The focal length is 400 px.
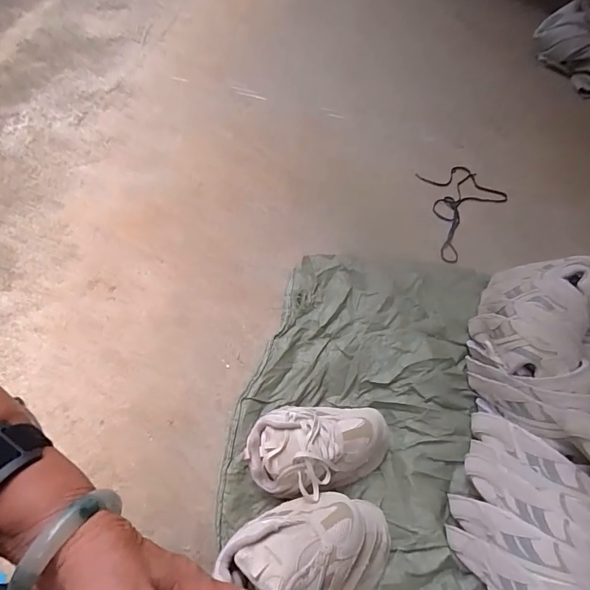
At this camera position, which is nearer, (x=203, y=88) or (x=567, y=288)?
(x=567, y=288)

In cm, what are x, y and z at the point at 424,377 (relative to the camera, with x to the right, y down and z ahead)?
(23.6, 15.1, 73.5)

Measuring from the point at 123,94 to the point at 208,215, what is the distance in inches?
28.40

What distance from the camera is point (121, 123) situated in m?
1.321

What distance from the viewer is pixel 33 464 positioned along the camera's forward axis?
0.774ft

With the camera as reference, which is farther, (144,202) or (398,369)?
(144,202)

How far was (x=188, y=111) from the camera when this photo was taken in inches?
54.99

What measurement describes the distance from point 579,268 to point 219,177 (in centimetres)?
87.6

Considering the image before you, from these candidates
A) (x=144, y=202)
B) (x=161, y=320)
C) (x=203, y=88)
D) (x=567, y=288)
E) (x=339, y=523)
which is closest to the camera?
(x=339, y=523)

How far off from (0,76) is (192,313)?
1306 mm

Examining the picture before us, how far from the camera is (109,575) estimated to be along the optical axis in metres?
0.201

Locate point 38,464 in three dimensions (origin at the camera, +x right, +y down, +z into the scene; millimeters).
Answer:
(-151, 100, 238)

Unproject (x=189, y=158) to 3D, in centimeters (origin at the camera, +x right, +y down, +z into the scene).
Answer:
(-31.6, -40.6, 120.2)

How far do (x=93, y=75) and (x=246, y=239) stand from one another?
98.3 cm

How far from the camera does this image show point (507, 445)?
0.630 meters

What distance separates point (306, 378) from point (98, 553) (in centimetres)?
55.5

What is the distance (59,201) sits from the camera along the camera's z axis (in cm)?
108.6

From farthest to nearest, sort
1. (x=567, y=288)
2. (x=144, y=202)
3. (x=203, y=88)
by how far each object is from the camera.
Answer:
1. (x=203, y=88)
2. (x=144, y=202)
3. (x=567, y=288)

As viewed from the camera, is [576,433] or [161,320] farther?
[161,320]

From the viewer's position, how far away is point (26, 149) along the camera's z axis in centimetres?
120.6

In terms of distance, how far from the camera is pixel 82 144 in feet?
4.015

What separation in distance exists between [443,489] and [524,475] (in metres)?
0.126

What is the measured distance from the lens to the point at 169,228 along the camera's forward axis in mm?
1030
